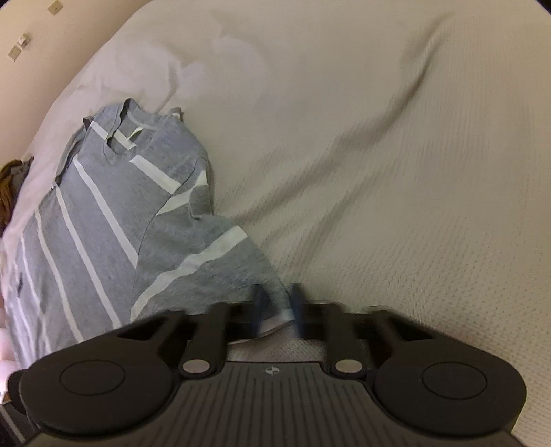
more remote of the point at (409, 96) and the point at (215, 148): the point at (215, 148)
more remote of the point at (141, 87) and the bed at (379, 138): the point at (141, 87)
more remote of the point at (141, 236) and the point at (253, 209): the point at (141, 236)
more remote of the point at (177, 216) and the point at (331, 151): the point at (177, 216)
d(the point at (141, 236), the bed at (379, 138)): 21 cm
